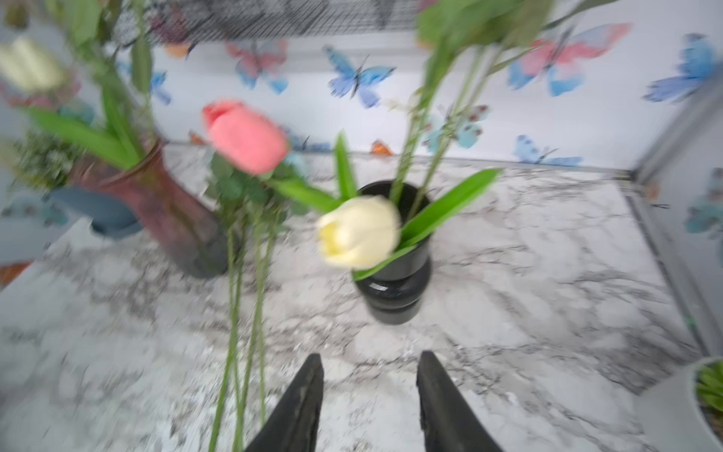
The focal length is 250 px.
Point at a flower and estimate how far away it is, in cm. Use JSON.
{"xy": [249, 140], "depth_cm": 14.1}
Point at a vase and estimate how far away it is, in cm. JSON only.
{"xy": [179, 222], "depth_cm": 35.4}
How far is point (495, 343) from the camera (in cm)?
33.6
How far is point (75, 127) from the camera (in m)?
0.277
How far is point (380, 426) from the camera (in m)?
0.298
